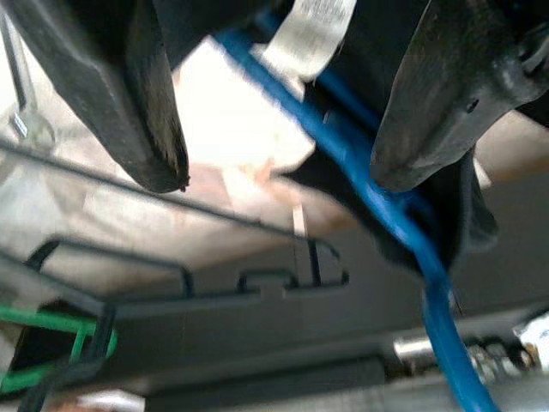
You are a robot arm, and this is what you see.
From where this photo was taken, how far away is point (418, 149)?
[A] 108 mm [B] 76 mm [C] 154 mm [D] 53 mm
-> [B] 76 mm
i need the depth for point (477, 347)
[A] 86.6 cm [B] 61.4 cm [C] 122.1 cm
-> [A] 86.6 cm
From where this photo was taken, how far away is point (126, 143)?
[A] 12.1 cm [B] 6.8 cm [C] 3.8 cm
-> [B] 6.8 cm
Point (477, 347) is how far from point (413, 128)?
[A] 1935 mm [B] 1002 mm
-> [B] 1002 mm
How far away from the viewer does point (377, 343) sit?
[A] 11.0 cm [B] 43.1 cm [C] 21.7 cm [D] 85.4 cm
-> [D] 85.4 cm
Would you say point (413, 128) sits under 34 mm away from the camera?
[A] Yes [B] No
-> [B] No
